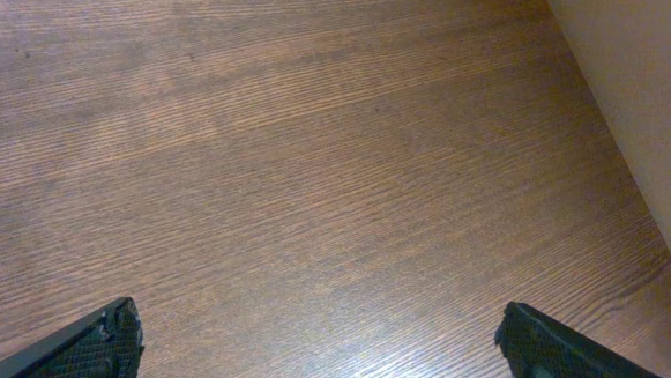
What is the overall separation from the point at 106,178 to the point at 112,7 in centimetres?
14.1

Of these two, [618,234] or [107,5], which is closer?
[107,5]

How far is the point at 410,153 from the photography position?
1.134 ft

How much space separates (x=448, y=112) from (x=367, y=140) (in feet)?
0.322

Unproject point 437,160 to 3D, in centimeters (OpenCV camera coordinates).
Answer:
(9.5, -2.7, 35.4)

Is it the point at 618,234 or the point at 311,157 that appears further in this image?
the point at 618,234

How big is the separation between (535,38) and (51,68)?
49.0 centimetres

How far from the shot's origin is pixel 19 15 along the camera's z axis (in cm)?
26.1

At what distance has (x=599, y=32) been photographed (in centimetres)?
43.4

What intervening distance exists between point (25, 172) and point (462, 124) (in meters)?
0.364

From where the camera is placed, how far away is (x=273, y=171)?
297 millimetres

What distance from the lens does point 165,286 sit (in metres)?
0.251

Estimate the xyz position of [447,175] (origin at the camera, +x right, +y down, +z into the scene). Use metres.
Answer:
(0.104, -0.013, 0.354)

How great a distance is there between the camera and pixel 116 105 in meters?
0.269

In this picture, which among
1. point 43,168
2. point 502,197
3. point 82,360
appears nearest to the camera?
point 82,360

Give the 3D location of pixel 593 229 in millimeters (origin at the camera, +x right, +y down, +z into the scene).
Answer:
(268, 42, 399)

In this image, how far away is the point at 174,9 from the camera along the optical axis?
0.303 meters

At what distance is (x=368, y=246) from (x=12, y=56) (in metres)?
0.299

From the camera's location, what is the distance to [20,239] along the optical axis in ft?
0.754

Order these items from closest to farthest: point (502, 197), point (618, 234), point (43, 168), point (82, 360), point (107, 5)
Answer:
1. point (82, 360)
2. point (43, 168)
3. point (107, 5)
4. point (502, 197)
5. point (618, 234)

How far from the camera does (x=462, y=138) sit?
1.218 ft

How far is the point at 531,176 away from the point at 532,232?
0.059 metres

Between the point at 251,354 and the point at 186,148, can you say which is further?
the point at 186,148
